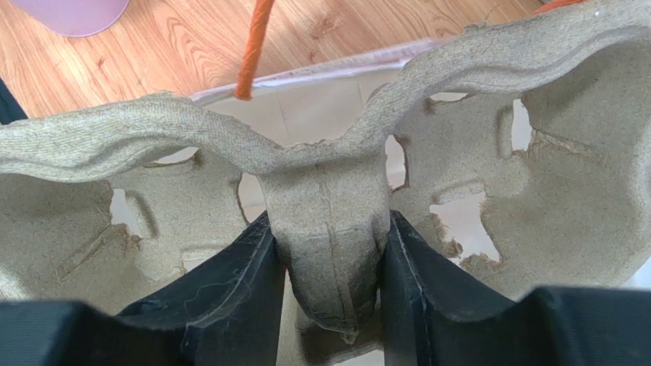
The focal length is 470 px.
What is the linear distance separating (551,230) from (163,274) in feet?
0.445

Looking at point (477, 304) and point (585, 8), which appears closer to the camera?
point (477, 304)

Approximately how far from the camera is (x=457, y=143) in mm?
150

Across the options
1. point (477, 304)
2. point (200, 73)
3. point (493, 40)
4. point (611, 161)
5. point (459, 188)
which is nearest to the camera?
point (477, 304)

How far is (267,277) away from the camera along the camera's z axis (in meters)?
0.113

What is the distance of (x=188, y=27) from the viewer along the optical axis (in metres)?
0.456

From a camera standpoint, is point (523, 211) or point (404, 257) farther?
point (523, 211)

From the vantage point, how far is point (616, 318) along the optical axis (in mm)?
33

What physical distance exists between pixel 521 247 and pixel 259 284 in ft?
0.337

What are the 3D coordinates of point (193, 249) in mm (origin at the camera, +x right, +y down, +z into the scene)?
(-45, 22, 159)

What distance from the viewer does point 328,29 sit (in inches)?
17.84

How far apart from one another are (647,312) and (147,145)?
0.105m

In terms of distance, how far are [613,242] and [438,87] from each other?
0.088 metres

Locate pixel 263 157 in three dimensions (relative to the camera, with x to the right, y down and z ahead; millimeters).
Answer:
(-14, -6, 108)

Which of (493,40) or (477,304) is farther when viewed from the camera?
(493,40)

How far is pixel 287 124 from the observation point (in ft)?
1.380

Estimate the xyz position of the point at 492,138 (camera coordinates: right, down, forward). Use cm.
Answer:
(5.5, -1.5, 15.2)

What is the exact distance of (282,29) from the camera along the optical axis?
0.454 meters

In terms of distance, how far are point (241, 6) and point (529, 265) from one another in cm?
39.3

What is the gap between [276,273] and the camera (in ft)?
0.410

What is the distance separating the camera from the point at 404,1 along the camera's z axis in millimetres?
454

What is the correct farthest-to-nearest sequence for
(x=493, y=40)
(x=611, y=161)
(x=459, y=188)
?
(x=459, y=188)
(x=611, y=161)
(x=493, y=40)

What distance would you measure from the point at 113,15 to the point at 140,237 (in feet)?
1.220
